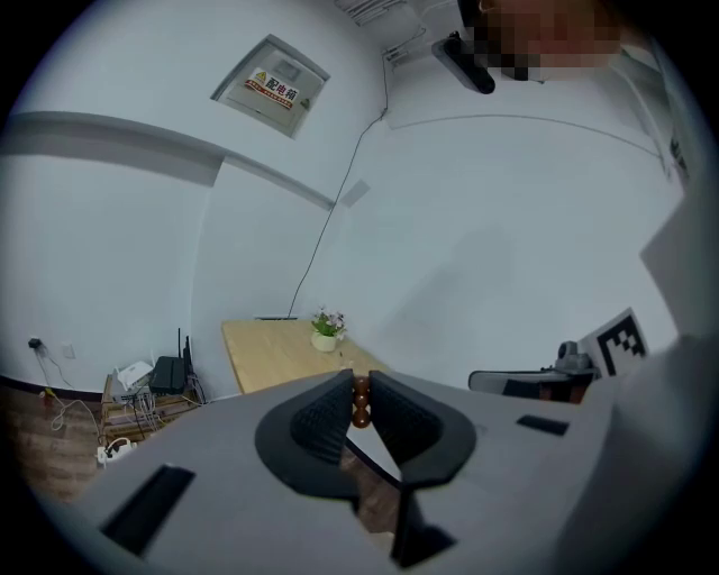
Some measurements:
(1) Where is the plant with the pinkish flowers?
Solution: The plant is in a white pot on the light wooden table.
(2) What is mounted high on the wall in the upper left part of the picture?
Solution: An electrical distribution box
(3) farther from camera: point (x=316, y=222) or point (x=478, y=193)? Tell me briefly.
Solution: Point (x=316, y=222), it's more distant.
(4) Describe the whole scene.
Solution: A wide, fisheye view shows a room with plain white walls, seen from behind a black two-fingered gripper that is holding a small brown object. A light wooden table stands beyond a pale grey surface, and networking gear with tangled cables sits on a low stand at the left. A black-and-white square marker is visible at the right, and part of the top right is blurred out.
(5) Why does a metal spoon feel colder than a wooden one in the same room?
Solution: Metal conducts heat away from your hand faster than wood does.
